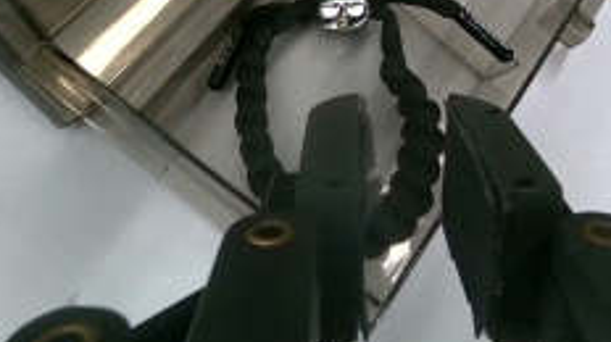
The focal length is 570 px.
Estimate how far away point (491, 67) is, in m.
0.170
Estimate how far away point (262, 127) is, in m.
0.133
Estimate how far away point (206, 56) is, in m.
0.148
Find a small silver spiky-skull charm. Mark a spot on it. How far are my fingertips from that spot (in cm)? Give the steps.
Where the fingertips would meet: pixel (399, 140), depth ≈ 11.2 cm
Small silver spiky-skull charm: pixel (346, 9), depth ≈ 14.8 cm
Ahead = object depth - fingertip depth = 14.8 - 11.2 = 3.6 cm
Right of the fingertips ≈ -1.0 cm
Down from the fingertips ≈ -3.2 cm
Straight-line distance = √(ahead² + right² + down²) = √(3.6² + (-1.0)² + (-3.2)²) = 4.9 cm
